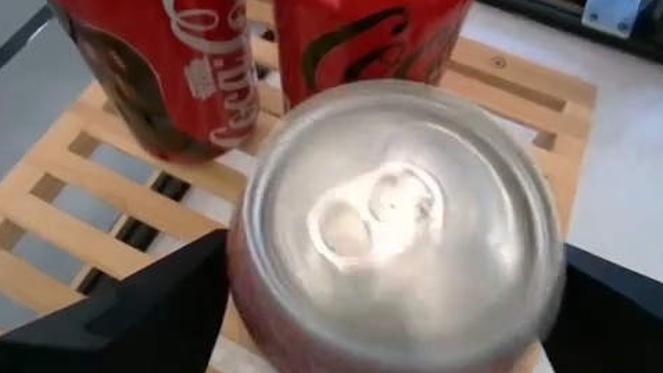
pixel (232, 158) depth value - 219 mm
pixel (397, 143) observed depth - 86 mm
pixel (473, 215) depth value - 81 mm
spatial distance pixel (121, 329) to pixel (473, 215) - 59 mm
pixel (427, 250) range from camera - 78 mm
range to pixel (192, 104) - 169 mm
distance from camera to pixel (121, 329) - 60 mm
